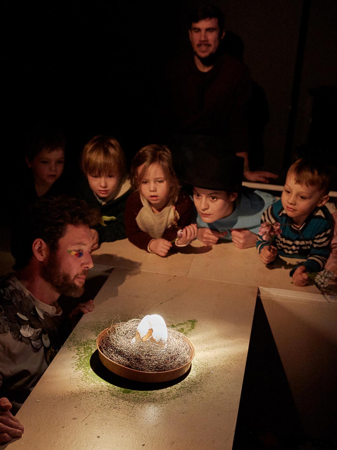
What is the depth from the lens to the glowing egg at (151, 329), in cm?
230.9
